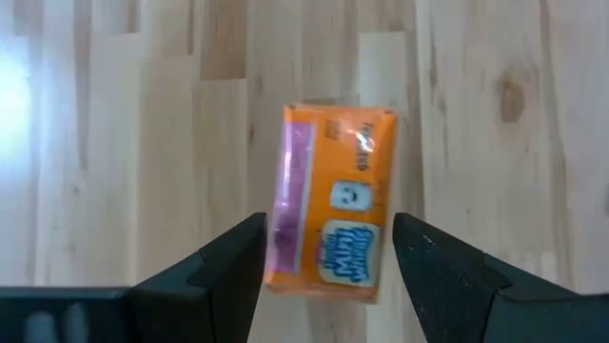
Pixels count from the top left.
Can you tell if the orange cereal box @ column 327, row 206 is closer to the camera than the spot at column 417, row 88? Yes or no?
Yes
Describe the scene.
An orange package with a purple strip along one side lies on a light wooden surface. Two black gripper fingers reach in from the bottom of the view, on either side of its lower end. A bright reflection shows on the wood at the left.
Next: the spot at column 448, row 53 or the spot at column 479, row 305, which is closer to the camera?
The spot at column 479, row 305
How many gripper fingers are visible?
Two fingers
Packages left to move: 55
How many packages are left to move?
55 packages
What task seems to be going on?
The gripper seems to be lining up to pick up or put down an orange package.
